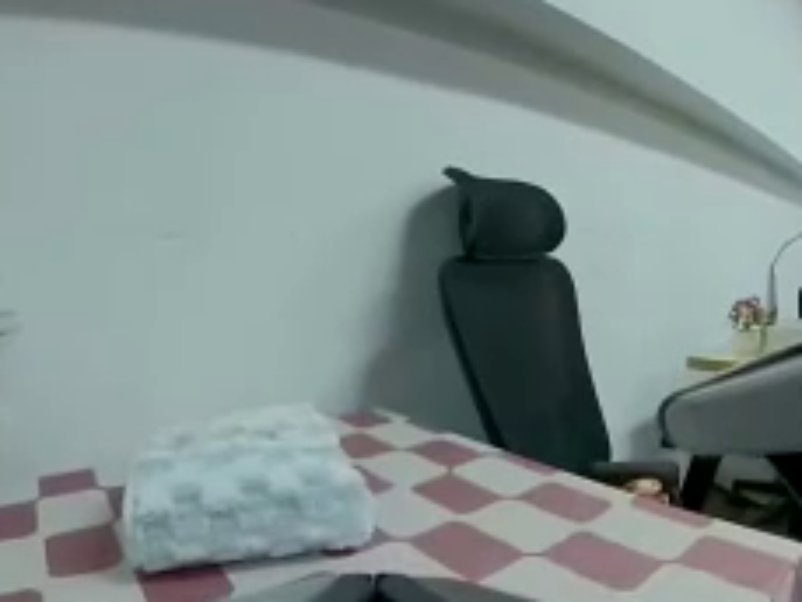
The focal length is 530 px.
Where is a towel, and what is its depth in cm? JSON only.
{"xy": [246, 484], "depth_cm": 38.7}
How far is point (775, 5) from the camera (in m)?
1.974
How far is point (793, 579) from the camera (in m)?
0.323
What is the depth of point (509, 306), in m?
0.883
